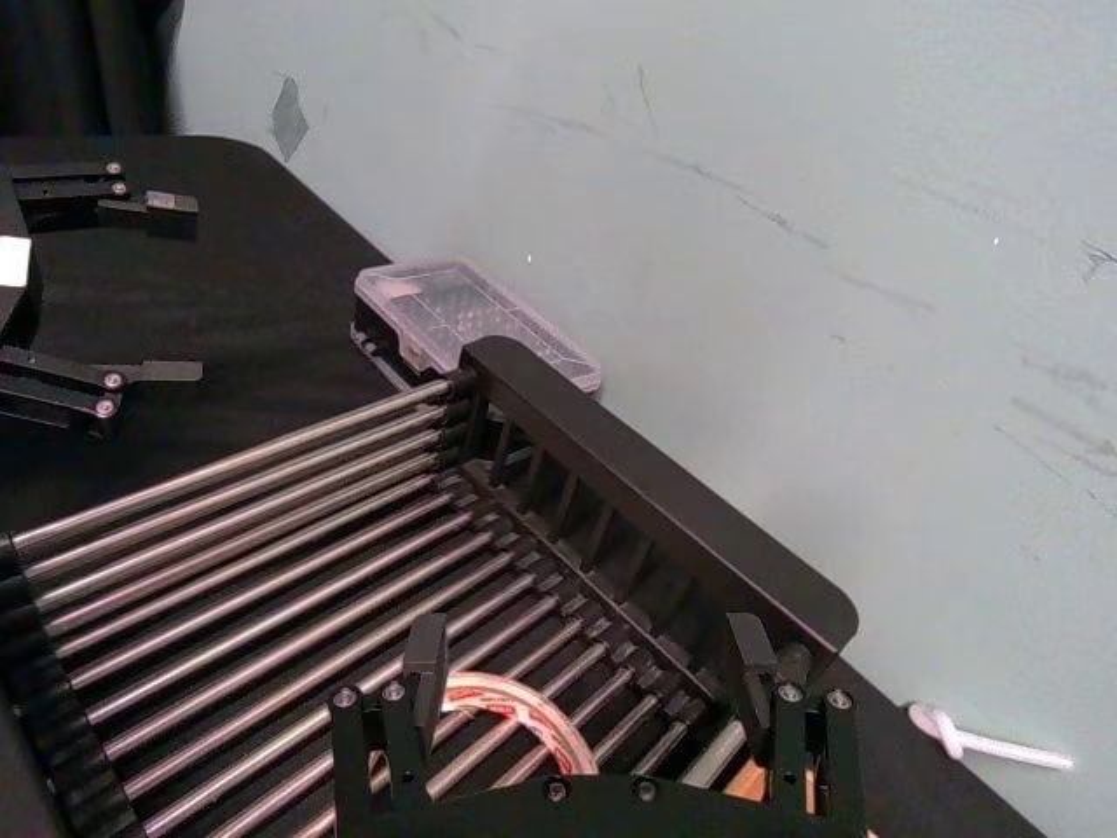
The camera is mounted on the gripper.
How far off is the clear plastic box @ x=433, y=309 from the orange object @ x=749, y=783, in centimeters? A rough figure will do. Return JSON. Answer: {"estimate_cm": 32}
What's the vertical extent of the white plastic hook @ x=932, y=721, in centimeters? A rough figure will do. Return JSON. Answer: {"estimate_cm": 3}
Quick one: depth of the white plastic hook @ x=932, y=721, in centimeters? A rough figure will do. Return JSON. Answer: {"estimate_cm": 33}
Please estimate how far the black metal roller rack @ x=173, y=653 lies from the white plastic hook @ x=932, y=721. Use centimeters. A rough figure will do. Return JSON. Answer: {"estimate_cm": 34}
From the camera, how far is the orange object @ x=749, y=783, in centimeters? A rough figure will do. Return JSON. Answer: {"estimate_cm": 25}
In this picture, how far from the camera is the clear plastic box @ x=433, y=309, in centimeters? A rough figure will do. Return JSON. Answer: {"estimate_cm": 44}
